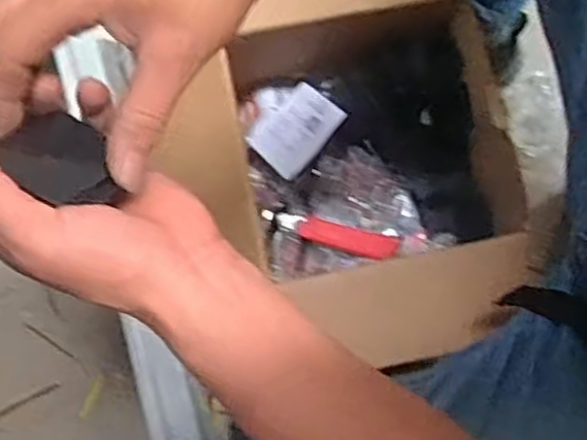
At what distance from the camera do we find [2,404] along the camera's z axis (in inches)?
34.66

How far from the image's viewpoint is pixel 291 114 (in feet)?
2.882

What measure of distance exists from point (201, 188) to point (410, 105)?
35.5 cm

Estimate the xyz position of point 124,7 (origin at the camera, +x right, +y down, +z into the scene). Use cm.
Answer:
(-7.5, -9.4, 32.5)

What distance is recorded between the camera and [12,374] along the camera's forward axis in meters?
0.886

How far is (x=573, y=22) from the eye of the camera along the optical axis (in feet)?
1.908

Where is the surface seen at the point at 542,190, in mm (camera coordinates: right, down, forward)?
(315, -38, 947)

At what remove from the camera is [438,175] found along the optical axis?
2.881ft

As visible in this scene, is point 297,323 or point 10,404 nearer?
point 297,323

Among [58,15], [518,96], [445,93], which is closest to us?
[58,15]

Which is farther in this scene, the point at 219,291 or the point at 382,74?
the point at 382,74

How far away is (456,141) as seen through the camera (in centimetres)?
86.7

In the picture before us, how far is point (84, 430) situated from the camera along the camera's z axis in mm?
876

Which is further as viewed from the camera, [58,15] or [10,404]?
[10,404]

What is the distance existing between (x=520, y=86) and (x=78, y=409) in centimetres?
68.6

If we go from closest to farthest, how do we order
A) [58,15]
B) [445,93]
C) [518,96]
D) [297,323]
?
[58,15]
[297,323]
[445,93]
[518,96]

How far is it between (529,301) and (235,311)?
332 millimetres

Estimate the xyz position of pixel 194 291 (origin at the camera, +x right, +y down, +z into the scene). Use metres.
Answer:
(-0.046, 0.033, 0.342)

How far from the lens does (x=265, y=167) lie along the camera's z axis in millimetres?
886

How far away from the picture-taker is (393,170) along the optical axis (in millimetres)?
894

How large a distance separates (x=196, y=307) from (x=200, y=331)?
11mm

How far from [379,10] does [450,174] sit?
0.210m

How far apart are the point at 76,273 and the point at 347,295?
448 millimetres
